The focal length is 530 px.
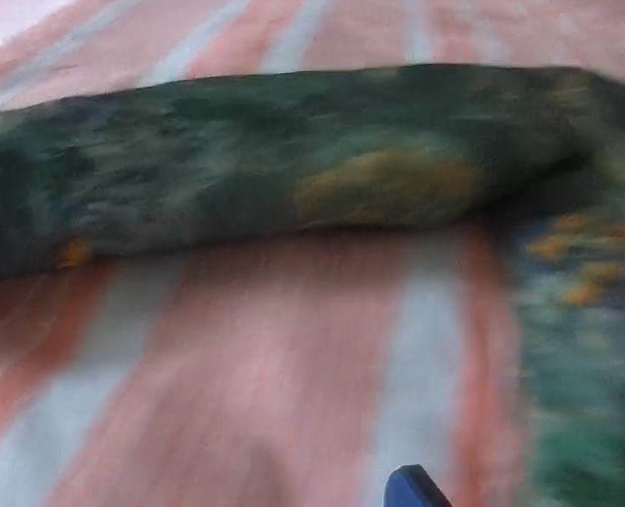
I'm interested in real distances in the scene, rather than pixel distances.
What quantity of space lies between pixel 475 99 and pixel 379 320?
20.1 cm

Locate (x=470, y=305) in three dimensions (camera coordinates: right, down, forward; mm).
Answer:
(64, 19, 207)

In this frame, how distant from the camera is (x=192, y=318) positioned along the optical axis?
0.184 m

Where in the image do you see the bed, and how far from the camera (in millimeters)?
[190,444], 147 millimeters

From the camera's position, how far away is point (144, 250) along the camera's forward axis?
0.195 m

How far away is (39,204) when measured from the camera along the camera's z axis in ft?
0.608

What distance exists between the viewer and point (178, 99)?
0.276m

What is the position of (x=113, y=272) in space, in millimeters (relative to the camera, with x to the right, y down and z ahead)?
(-77, 7, 197)

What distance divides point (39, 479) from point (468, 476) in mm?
131

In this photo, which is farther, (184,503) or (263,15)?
(263,15)

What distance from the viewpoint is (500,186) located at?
239mm

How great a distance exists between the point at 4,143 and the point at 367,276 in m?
0.174

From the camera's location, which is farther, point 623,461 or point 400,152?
point 400,152

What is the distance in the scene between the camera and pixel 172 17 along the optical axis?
473mm

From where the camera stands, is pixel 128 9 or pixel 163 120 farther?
pixel 128 9

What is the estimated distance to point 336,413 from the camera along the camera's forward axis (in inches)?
6.38

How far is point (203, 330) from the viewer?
0.180 m

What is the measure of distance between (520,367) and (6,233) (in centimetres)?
19.3
